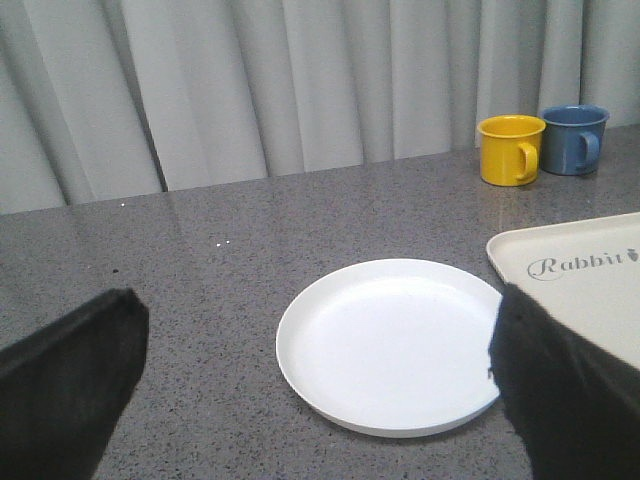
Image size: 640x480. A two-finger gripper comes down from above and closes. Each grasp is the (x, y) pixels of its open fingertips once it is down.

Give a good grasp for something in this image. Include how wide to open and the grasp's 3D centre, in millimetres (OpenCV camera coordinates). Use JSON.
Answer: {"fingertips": [[257, 347], [321, 349]], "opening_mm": 54, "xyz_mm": [-26, 106, 397]}

